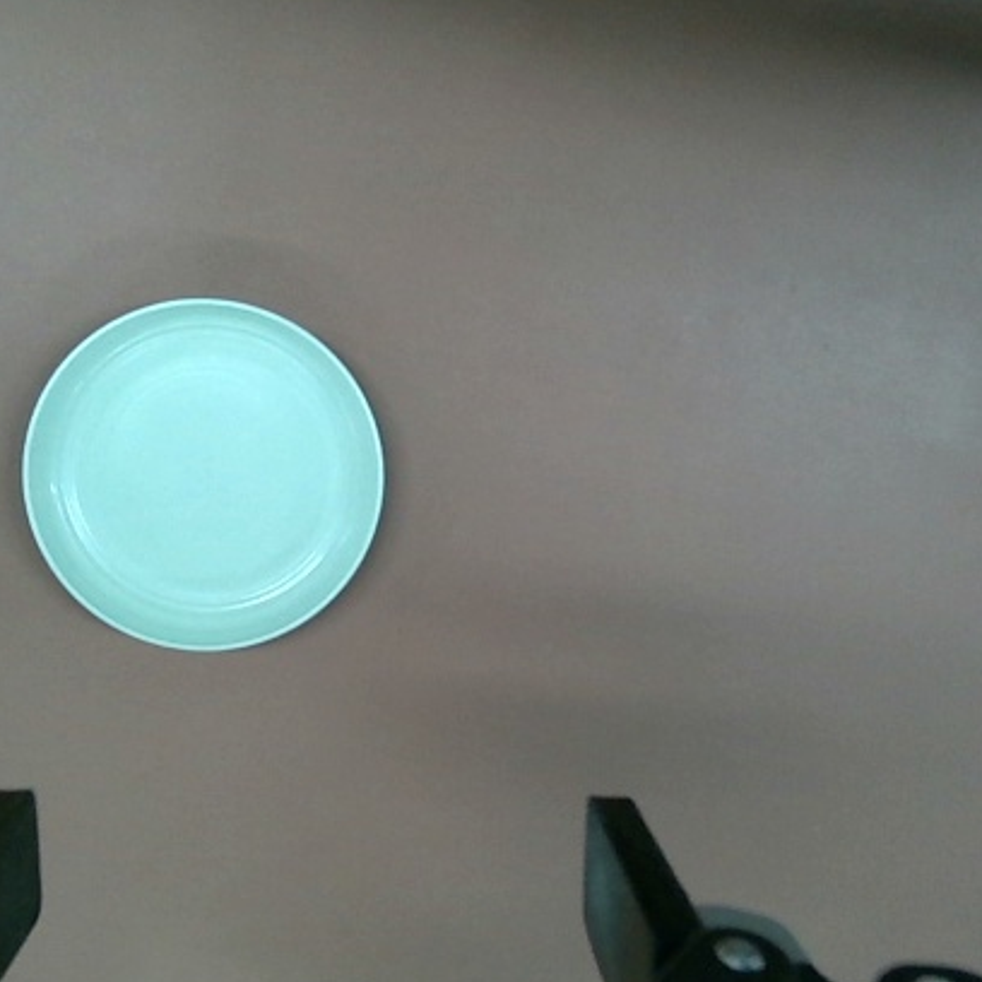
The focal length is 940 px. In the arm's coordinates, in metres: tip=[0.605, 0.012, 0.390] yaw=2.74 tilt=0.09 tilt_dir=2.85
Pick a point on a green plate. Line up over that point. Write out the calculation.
Green plate: at (203, 477)
Spot straight below the gripper: (300, 510)
Offset right in the image ~ -0.056 m
Offset up in the image ~ 0.021 m
Image right, in the arm's axes = (cos(yaw), sin(yaw)) = (cos(2.74), sin(2.74)) = (-0.920, 0.391)
Image up, in the arm's axes = (-sin(yaw), cos(yaw)) = (-0.391, -0.920)
Move = offset right * image right + offset up * image up = -0.056 * (-0.920, 0.391) + 0.021 * (-0.391, -0.920) = (0.043, -0.041) m
Target = tip + move = (0.605, 0.012) + (0.043, -0.041) = (0.648, -0.029) m
Distance to move = sqrt(0.043**2 + (-0.041)**2) = 0.059 m
Lined up before the move (within 0.02 m)? 0.059 >= 0.02, so no
